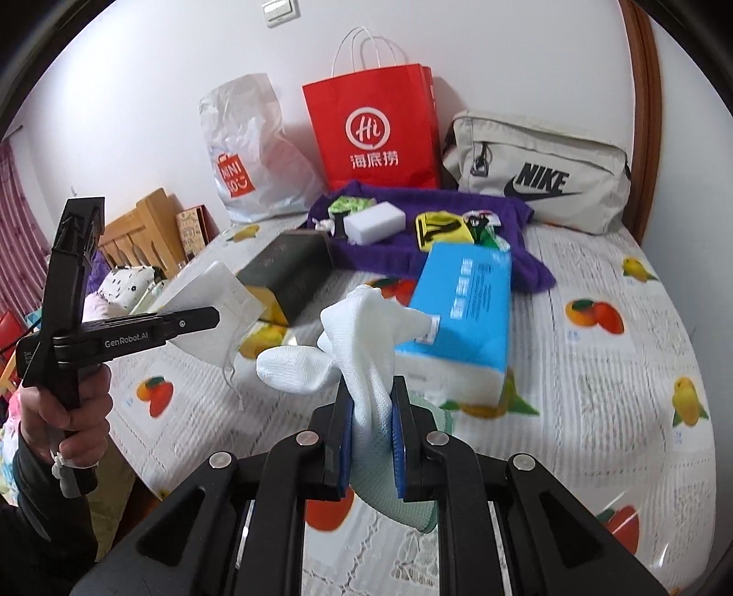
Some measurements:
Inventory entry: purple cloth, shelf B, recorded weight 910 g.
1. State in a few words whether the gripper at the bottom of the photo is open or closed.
Closed on a white item
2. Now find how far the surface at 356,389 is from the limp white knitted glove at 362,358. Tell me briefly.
The limp white knitted glove at 362,358 and the surface at 356,389 are 1.2 cm apart.
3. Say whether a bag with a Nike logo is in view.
Yes, there is one.
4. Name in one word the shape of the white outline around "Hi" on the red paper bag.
Circle
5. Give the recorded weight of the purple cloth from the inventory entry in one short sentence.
The recorded weight of the purple cloth is 910 g.
